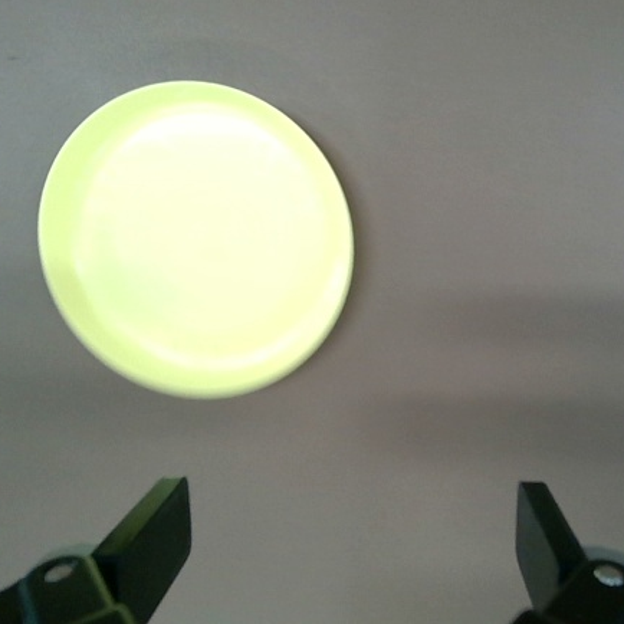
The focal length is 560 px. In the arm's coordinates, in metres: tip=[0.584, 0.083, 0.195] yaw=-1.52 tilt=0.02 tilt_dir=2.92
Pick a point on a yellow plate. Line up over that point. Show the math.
Yellow plate: pixel (196, 240)
Going straight down, the gripper lands at: (378, 344)
Offset right in the image ~ -0.111 m
Offset up in the image ~ 0.068 m
Image right, in the arm's axes = (cos(yaw), sin(yaw)) = (cos(-1.52), sin(-1.52)) = (0.051, -0.999)
Image up, in the arm's axes = (-sin(yaw), cos(yaw)) = (0.999, 0.051)
Move = offset right * image right + offset up * image up = -0.111 * (0.051, -0.999) + 0.068 * (0.999, 0.051) = (0.062, 0.114) m
Target = tip + move = (0.584, 0.083) + (0.062, 0.114) = (0.646, 0.197) m
Length of the move = sqrt(0.062**2 + 0.114**2) = 0.130 m
Lined up before moving (within 0.02 m)? 0.130 >= 0.02, so no
